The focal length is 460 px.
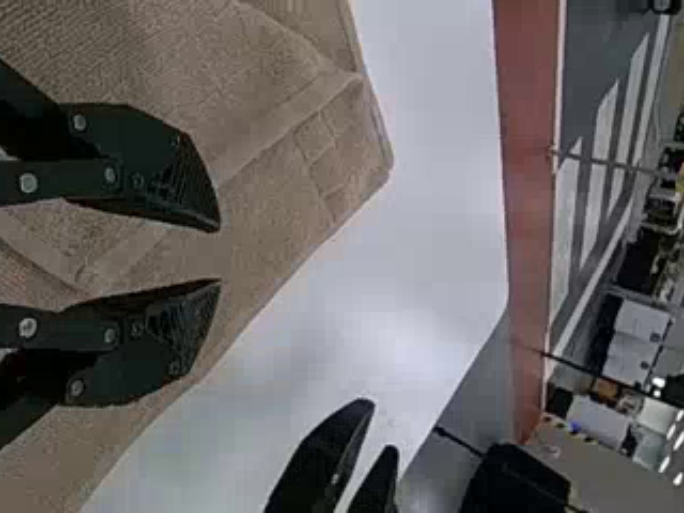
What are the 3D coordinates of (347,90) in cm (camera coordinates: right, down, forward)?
(0.4, -11.6, 32.4)

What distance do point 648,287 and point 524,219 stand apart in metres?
6.022

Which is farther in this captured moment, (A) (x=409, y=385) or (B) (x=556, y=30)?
(B) (x=556, y=30)

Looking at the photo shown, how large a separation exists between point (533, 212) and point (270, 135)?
3.596m

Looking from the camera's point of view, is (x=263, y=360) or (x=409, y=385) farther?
(x=409, y=385)

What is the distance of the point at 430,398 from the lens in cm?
67.4

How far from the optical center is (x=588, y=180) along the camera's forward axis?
449.1 cm

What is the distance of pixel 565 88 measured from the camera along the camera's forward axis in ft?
10.532

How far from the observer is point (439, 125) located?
46.5cm

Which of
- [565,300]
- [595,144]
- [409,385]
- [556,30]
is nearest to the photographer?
[409,385]

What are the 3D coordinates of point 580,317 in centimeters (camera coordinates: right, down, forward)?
(343.7, 87.9, 641.0)

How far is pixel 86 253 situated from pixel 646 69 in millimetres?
6161

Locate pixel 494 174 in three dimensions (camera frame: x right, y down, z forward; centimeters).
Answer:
(20.3, -10.9, 59.8)

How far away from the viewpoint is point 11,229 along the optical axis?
217mm

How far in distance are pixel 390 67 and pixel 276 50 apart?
0.451 feet

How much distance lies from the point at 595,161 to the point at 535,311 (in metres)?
1.914

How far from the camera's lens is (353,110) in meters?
0.337

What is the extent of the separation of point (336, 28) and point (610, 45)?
4353 millimetres

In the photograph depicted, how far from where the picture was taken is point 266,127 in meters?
0.287

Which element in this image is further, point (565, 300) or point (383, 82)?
point (565, 300)

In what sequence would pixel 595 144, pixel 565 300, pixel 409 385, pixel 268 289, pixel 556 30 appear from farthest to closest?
pixel 565 300
pixel 595 144
pixel 556 30
pixel 409 385
pixel 268 289

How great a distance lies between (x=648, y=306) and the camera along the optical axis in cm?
728.6

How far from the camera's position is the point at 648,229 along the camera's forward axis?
7.928 metres
